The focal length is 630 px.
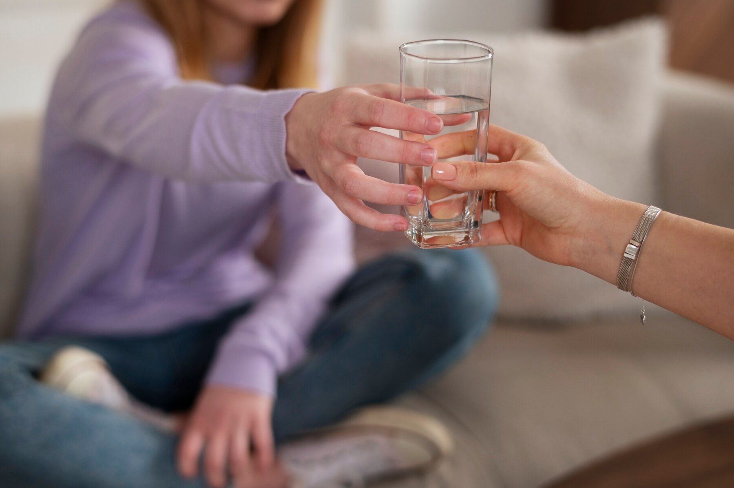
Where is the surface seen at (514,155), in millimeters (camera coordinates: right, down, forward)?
(130, -78, 551)

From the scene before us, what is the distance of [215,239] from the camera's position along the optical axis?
1141 mm

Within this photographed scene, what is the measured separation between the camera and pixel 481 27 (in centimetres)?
271

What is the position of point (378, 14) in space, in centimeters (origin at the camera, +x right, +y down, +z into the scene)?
(5, -94, 257)

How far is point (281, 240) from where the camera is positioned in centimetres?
124

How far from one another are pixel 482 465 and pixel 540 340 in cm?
35

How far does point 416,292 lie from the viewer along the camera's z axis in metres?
0.99

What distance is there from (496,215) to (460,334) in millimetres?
429

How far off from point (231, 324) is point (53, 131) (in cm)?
43

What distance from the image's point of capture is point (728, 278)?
1.63 feet

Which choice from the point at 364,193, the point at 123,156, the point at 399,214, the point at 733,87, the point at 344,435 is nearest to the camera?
the point at 364,193

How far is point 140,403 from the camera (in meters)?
1.00

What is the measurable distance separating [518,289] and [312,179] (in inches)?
31.1

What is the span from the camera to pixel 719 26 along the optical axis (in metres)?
2.00

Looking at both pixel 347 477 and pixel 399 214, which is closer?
pixel 399 214

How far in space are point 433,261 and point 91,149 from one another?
58 centimetres

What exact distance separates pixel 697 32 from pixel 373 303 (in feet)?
5.66

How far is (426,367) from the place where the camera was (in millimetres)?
1038

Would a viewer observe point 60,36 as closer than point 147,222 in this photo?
No

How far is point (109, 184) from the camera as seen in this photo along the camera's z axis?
3.28 feet

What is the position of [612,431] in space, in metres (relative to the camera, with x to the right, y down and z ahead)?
(0.41, 0.31, 1.03)

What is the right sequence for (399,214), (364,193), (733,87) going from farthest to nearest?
(733,87) → (399,214) → (364,193)
